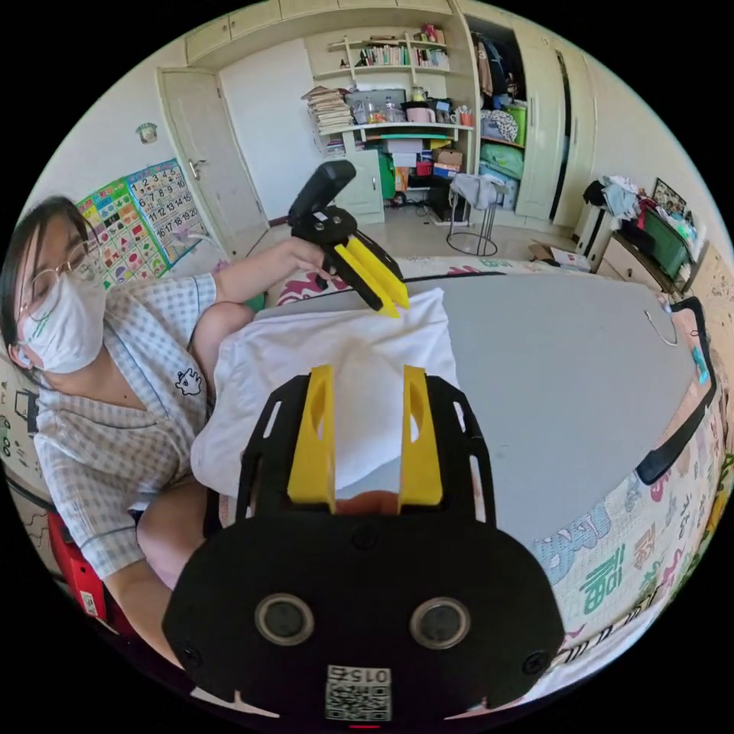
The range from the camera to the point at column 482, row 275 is 0.425 m.
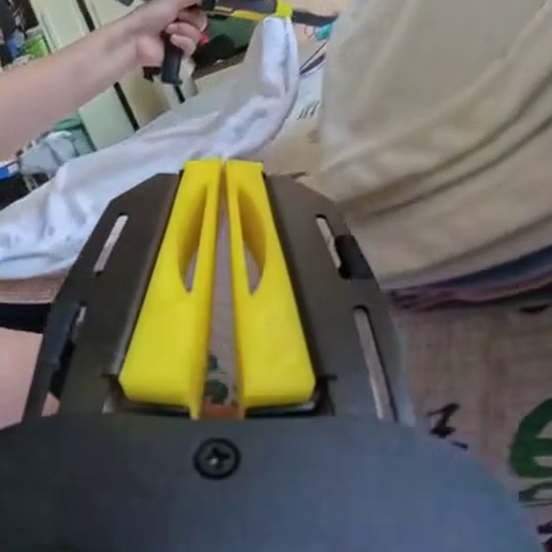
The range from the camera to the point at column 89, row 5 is 2.419 m.
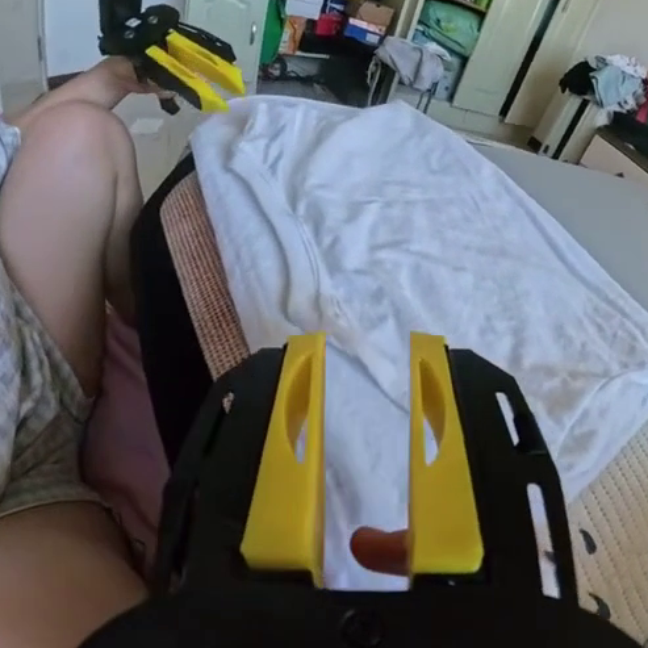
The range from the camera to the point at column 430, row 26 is 1.993 m.
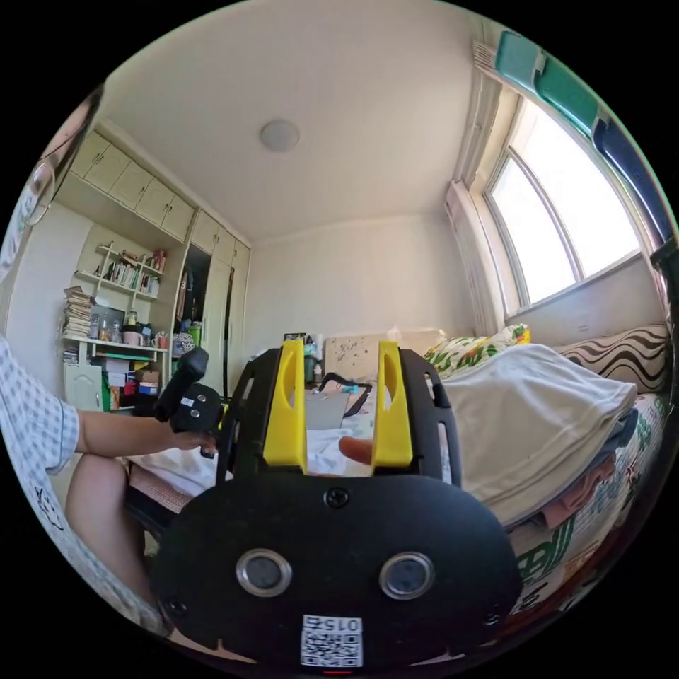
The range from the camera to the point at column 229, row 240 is 3.011 m.
